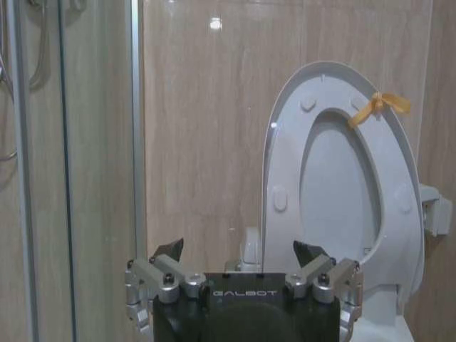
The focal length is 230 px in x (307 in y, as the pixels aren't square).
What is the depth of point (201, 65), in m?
0.83
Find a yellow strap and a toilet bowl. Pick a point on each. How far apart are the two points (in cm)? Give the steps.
Yellow strap: at (401, 105), depth ≈ 54.0 cm
Toilet bowl: at (340, 185), depth ≈ 59.0 cm
Offset across the image ≈ 19.0 cm
Depth offset = 59.0 - 54.0 = 5.0 cm
Straight-line distance = √(offset across the image² + depth offset²) = √(19.0² + 5.0²) = 19.6 cm
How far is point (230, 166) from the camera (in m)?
0.86
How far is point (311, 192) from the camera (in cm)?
58.4
